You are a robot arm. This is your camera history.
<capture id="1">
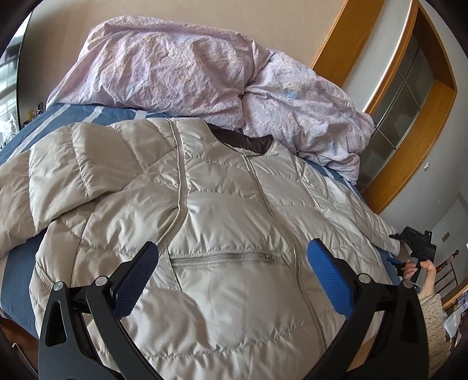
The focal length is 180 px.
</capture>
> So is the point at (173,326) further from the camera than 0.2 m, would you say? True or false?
false
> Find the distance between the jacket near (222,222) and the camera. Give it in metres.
0.197 m
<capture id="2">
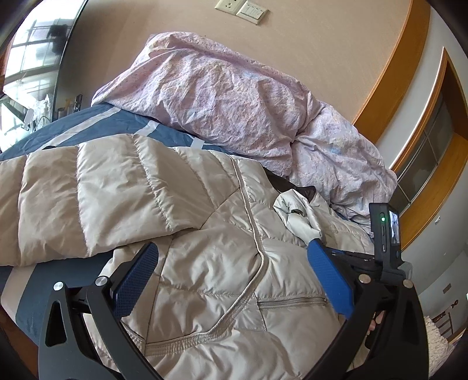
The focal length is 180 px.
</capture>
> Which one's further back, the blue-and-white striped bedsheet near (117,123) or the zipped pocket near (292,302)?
the blue-and-white striped bedsheet
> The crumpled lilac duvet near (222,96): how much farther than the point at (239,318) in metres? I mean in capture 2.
0.277 m
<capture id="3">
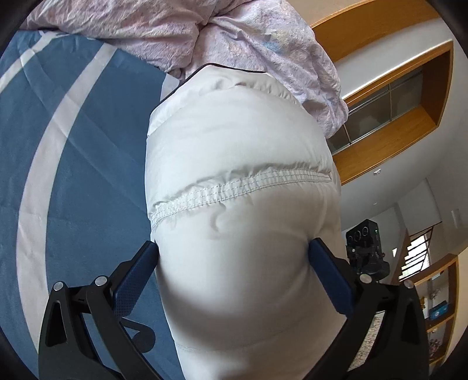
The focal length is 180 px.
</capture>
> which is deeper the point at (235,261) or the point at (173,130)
the point at (173,130)
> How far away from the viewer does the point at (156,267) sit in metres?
0.102 m
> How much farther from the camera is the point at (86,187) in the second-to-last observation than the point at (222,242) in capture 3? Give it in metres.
0.071 m
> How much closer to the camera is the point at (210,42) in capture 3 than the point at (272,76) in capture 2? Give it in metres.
0.204 m
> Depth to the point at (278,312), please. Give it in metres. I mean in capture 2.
0.156 m
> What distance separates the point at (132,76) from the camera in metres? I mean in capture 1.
0.335 m
